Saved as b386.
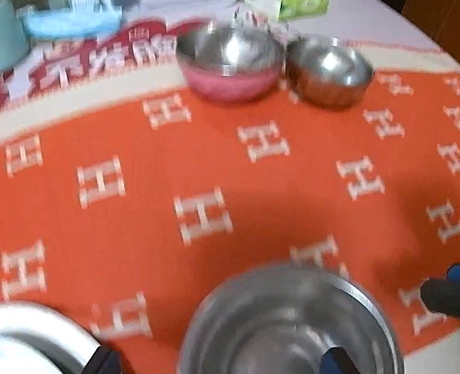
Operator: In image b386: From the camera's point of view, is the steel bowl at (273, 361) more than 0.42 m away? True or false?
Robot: false
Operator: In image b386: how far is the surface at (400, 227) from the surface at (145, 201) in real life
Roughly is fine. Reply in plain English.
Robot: 0.25 m
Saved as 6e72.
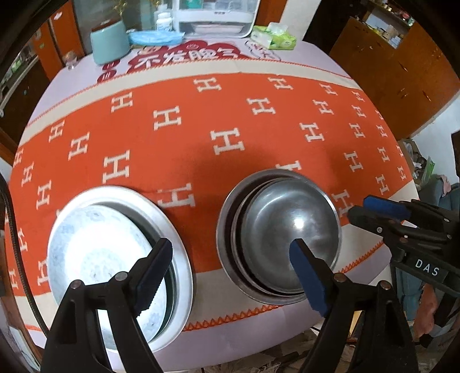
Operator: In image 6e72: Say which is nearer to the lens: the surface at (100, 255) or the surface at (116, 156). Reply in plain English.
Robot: The surface at (100, 255) is closer.
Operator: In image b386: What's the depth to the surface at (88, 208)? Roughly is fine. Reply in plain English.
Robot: Looks like 0.30 m.
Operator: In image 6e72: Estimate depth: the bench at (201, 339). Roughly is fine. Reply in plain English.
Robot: Around 0.17 m.
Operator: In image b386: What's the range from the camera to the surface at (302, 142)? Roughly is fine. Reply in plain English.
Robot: It's roughly 0.37 m from the lens.
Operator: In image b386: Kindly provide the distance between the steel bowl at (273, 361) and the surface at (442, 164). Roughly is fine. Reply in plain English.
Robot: Best guess: 0.33 m.
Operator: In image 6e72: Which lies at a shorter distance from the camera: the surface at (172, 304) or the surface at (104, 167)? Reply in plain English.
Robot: The surface at (172, 304), it seems.
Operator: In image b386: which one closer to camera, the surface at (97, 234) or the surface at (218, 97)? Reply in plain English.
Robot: The surface at (97, 234) sits closer.
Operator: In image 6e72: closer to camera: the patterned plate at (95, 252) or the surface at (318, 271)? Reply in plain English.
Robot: The surface at (318, 271) is closest.
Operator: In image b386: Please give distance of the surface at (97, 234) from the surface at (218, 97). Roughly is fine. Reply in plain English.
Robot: Roughly 0.20 m in a straight line.
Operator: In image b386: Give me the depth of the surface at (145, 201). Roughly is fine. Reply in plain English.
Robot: It's about 0.31 m away.
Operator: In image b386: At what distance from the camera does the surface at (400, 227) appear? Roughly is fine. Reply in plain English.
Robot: Approximately 0.31 m.
